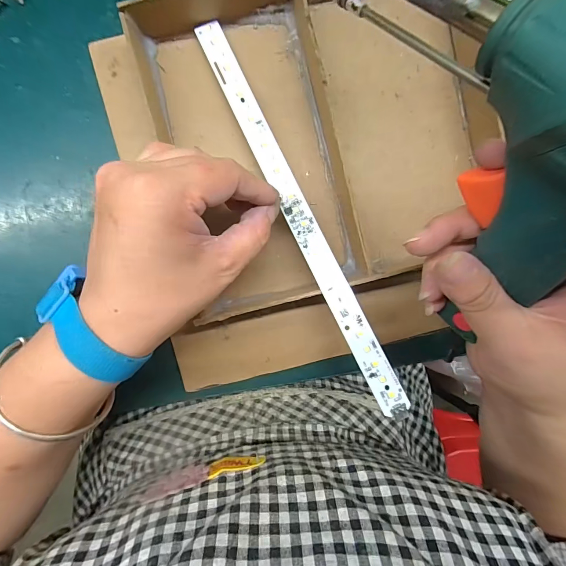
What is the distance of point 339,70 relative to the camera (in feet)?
0.804

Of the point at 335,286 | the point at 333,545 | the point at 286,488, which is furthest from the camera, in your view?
the point at 335,286

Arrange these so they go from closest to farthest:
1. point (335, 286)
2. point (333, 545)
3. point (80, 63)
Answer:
point (333, 545) < point (335, 286) < point (80, 63)

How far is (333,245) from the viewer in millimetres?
254

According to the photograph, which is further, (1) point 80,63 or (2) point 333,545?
(1) point 80,63

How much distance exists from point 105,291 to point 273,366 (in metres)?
0.138

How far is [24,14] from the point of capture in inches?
9.40

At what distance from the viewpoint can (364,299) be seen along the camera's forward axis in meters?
0.258

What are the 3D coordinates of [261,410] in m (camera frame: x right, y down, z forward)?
(-0.018, 0.104, 0.278)

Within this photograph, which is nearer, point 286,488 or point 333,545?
point 333,545

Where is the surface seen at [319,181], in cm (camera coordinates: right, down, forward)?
(2.7, -7.5, 24.8)

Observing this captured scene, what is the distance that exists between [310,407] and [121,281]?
19.7cm

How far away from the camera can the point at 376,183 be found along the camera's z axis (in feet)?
0.816

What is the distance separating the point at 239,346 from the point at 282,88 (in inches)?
7.52

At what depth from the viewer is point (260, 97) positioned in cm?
24.7

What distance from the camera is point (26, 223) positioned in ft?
0.810

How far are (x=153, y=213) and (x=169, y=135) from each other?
0.130m

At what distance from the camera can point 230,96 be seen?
0.765ft

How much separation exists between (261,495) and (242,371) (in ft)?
0.302

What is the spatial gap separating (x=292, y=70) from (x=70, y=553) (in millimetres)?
315

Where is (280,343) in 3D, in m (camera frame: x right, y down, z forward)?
(-0.002, 0.046, 0.255)

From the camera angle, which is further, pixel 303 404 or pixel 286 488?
pixel 303 404

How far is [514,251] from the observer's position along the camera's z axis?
0.470ft
